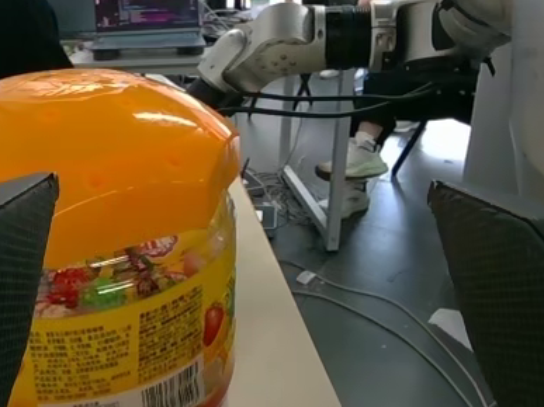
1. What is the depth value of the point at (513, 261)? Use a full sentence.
From the look of it, the point at (513, 261) is 8.1 centimeters from the camera.
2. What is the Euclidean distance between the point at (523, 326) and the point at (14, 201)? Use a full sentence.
Going straight from the point at (523, 326) to the point at (14, 201) covers 7.5 centimeters.
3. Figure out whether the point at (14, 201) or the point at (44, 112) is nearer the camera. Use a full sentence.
Comparing the point at (44, 112) and the point at (14, 201), the smaller distance from the camera belongs to the point at (14, 201).
